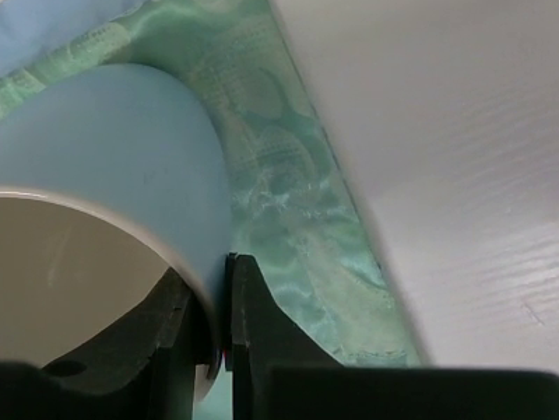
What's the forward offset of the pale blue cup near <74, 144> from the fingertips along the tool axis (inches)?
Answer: 0.3 in.
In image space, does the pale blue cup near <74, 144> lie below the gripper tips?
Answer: No.
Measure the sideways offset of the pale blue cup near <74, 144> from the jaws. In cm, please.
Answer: Left by 3.2 cm.
